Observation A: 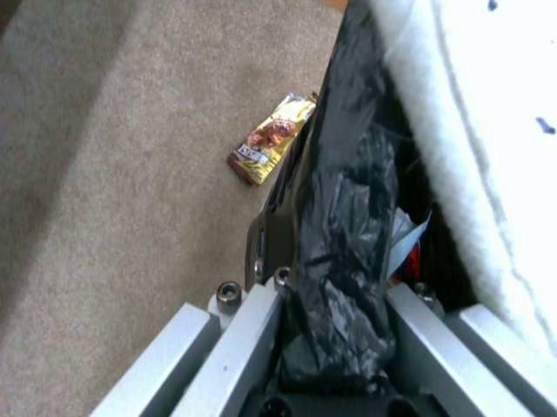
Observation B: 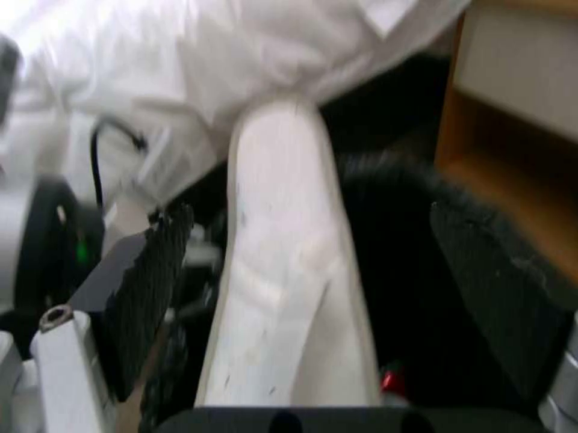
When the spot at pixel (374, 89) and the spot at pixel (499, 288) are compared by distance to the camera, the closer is the spot at pixel (499, 288).
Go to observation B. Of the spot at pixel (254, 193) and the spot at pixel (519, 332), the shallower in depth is the spot at pixel (519, 332).
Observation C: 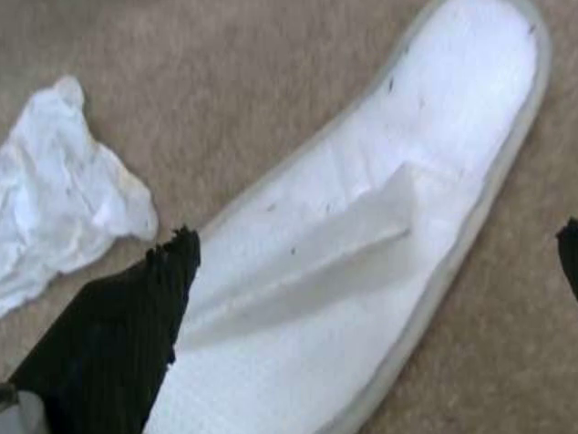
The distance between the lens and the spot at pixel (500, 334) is nineteen centimetres.
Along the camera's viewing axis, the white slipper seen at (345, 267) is nineteen centimetres out.
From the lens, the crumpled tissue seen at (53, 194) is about twenty-seven centimetres away.
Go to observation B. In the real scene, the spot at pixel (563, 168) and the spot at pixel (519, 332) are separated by ninety-five centimetres, point to point.
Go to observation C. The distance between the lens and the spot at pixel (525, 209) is twenty-one centimetres.
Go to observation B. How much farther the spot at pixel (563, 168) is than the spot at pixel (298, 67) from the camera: twenty-five centimetres.
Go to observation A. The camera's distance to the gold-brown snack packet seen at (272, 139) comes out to fifty-two centimetres.
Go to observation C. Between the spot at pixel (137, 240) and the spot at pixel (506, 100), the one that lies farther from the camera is the spot at pixel (137, 240).
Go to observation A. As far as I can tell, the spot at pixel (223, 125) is fifty-two centimetres from the camera.
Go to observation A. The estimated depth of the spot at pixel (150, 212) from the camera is forty-five centimetres.
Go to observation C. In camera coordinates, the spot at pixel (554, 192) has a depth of twenty-two centimetres.
